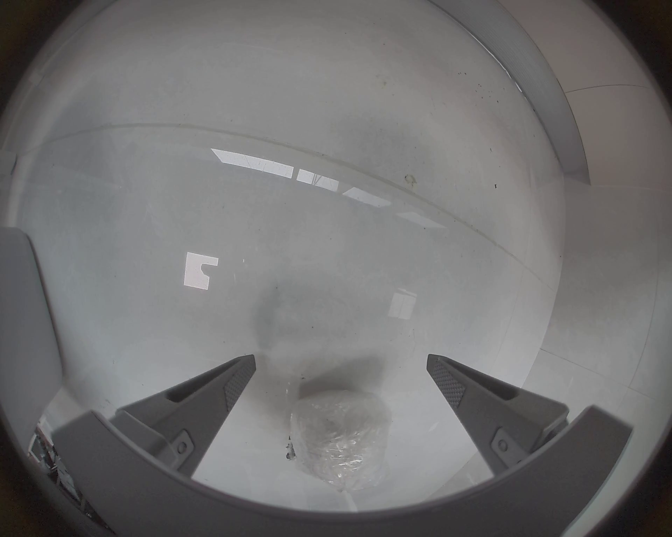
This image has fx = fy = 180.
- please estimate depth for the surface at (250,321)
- 4in.
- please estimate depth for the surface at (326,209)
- 4in.
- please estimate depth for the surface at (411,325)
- 6in.
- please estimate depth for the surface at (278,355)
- 4in.
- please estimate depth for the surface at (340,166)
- 4in.
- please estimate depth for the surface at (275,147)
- 4in.
